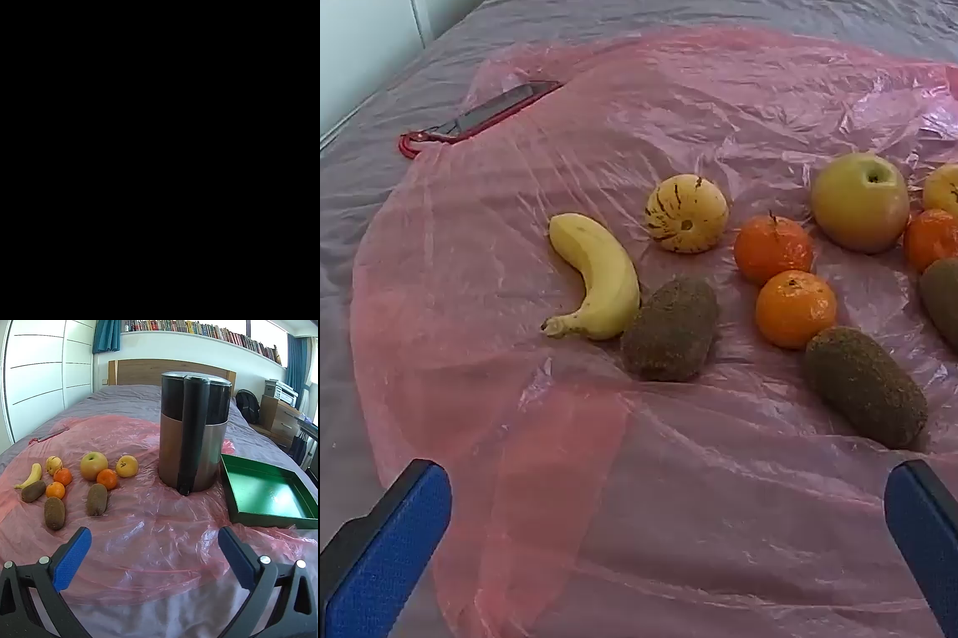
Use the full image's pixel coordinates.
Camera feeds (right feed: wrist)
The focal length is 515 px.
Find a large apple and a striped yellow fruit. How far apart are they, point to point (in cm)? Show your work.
Large apple: pixel (860, 200), depth ≈ 30.4 cm
Striped yellow fruit: pixel (686, 213), depth ≈ 31.6 cm
Difference in the image plane ≈ 11.1 cm
Depth difference = 31.6 - 30.4 = 1.2 cm
Distance = √(difference in the image plane² + depth difference²) = √(11.1² + 1.2²) = 11.2 cm
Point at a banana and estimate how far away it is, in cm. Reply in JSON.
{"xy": [596, 275], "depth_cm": 29.9}
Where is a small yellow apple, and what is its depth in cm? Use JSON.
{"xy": [955, 194], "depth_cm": 32.1}
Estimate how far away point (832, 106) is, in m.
0.43
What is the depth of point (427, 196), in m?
0.39
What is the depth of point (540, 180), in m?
0.39
